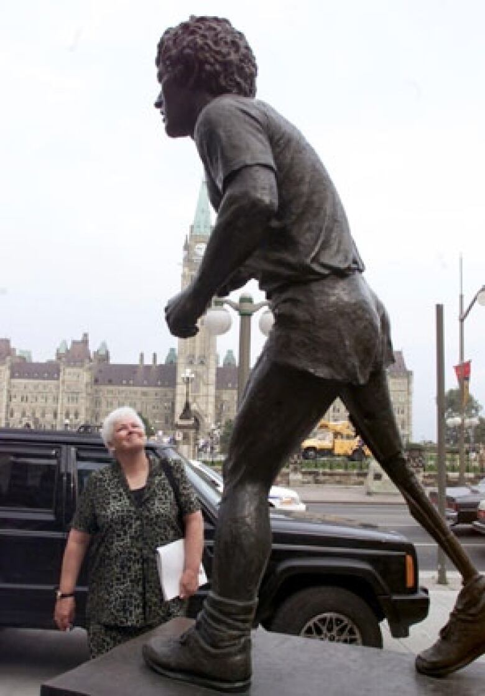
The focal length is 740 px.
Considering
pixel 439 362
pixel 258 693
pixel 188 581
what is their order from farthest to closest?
pixel 439 362 → pixel 188 581 → pixel 258 693

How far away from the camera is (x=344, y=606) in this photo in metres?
4.95

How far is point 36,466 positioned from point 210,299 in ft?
10.7

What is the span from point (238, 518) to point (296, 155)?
4.38 ft

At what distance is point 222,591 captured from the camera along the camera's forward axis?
2.60m

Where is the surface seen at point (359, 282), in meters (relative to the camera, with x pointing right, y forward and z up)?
(0.43, 2.75, 0.24)

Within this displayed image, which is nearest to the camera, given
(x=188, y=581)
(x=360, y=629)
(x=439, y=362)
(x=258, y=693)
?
(x=258, y=693)

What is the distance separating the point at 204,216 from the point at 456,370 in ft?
129

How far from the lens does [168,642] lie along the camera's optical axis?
2.73 metres

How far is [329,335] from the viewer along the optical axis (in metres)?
2.60

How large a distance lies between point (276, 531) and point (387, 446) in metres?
2.51

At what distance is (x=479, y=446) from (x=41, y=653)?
188ft

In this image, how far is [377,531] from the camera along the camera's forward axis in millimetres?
5461

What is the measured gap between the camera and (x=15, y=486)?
17.5 ft

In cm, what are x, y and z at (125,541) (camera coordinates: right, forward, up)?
(-50, 315, -83)

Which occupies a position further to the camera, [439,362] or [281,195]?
[439,362]

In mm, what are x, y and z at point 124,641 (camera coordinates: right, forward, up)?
(-496, 3105, -1233)

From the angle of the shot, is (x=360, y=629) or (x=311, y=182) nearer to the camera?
(x=311, y=182)

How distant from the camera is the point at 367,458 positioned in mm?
41094

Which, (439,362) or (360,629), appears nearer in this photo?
(360,629)

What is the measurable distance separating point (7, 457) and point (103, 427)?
2.30 meters

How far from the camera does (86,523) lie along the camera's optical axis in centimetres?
326

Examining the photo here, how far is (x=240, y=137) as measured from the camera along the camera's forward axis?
2525mm
